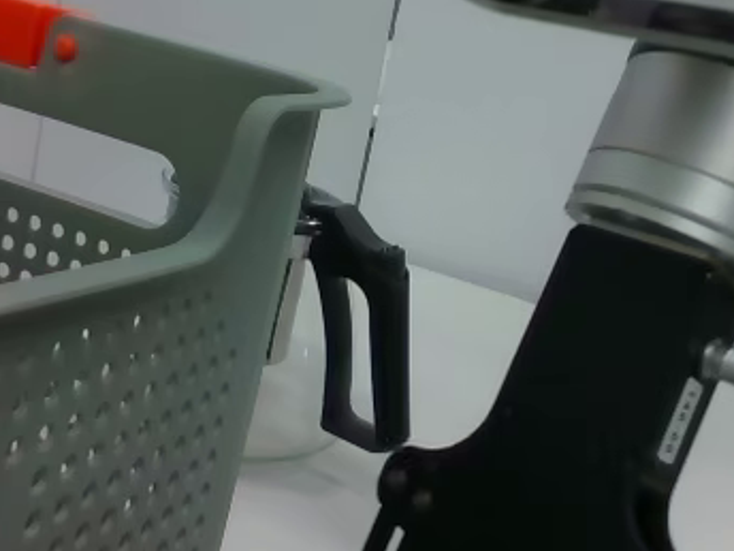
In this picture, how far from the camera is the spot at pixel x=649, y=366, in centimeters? around 31.4 centimeters
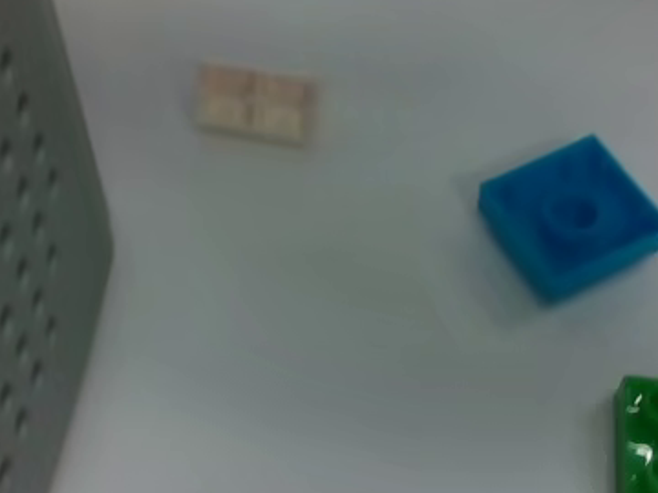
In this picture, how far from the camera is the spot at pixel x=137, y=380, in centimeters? around 25.0 centimeters
